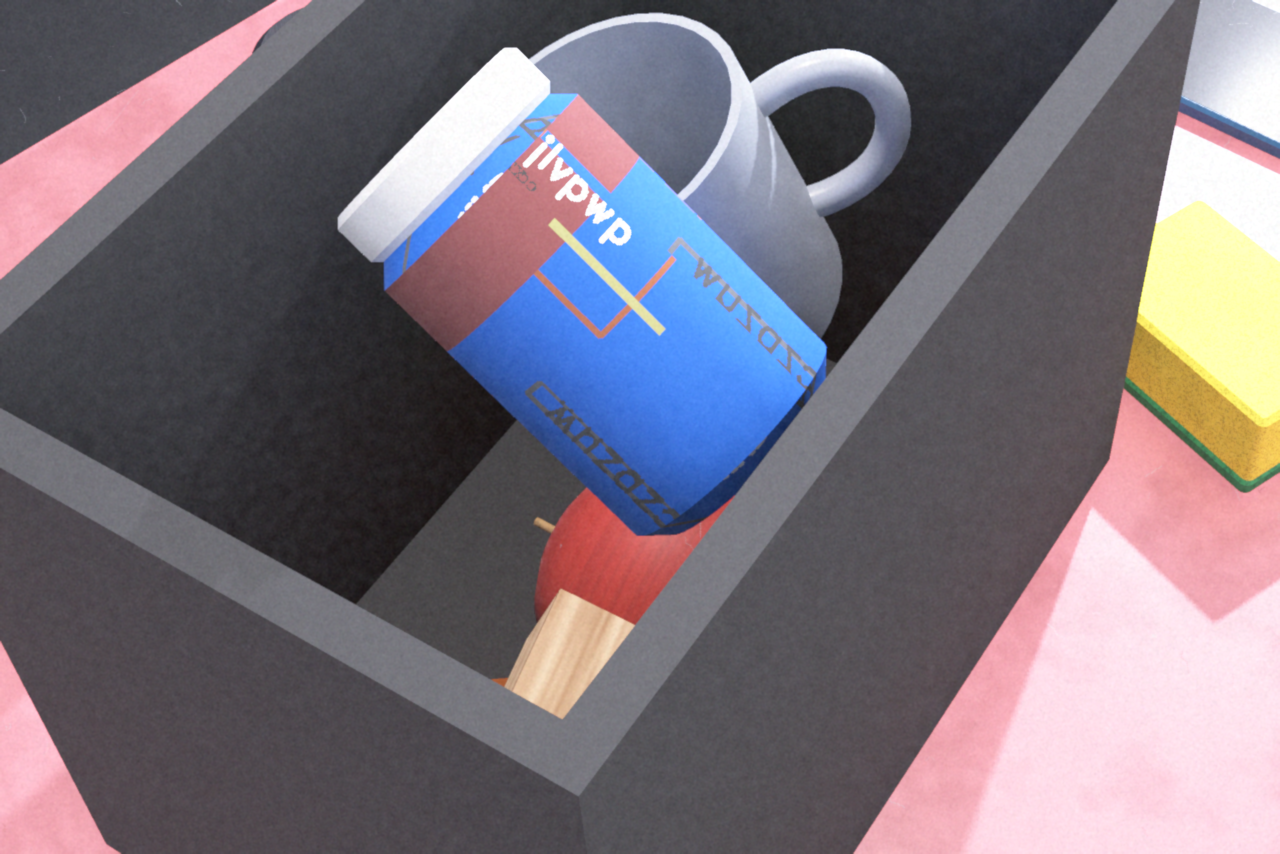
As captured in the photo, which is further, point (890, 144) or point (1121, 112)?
point (890, 144)

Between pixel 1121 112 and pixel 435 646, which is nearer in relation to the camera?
pixel 1121 112

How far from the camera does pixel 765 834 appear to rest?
0.547 meters

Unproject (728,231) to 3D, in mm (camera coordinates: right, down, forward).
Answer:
(24, -52, 559)

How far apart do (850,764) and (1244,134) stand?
1.180 feet

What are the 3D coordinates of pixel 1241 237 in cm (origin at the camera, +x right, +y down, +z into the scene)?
(21.3, -6.7, 74.5)

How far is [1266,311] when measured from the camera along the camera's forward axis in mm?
723

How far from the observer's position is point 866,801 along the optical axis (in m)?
0.631

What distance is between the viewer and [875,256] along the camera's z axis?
0.711 meters

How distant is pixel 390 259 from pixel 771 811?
17.3cm

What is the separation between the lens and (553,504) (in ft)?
2.401

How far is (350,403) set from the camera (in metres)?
0.652

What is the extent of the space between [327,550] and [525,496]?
8.5 cm

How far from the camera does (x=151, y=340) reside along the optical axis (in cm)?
55.1

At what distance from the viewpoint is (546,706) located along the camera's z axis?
0.512 meters

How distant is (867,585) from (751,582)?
0.088 m

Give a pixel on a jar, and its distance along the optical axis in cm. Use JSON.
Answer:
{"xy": [587, 298], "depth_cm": 48.3}
